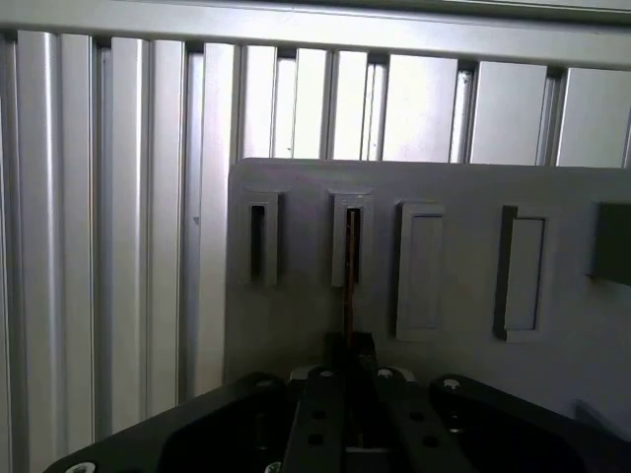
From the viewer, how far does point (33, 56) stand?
0.543ft

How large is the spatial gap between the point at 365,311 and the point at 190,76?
5.03 inches

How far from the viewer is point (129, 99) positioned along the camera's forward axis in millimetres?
168

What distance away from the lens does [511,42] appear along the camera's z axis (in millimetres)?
166

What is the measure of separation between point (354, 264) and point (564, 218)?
3.67 inches

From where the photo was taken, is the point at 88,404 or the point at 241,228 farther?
the point at 88,404

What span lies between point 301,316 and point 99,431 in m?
0.12

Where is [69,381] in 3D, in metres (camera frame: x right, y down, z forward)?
(-0.117, 0.067, 0.183)

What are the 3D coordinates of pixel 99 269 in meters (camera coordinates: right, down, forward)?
(-0.100, 0.013, 0.178)

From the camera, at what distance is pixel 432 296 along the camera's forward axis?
16.3 cm

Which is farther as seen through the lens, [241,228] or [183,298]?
[183,298]

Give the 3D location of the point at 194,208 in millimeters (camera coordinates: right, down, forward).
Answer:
(-55, -15, 176)

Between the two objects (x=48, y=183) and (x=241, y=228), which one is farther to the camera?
(x=48, y=183)

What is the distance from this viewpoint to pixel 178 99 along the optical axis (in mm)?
168

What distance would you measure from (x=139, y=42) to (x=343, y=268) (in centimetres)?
12.9

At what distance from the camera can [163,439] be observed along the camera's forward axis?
83mm

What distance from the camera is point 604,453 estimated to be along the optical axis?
0.08 metres

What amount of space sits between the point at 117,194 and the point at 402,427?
0.15 metres

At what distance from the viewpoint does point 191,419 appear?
3.56 inches

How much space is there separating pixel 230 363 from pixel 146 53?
14.1 cm

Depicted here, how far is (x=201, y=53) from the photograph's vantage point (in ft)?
0.55
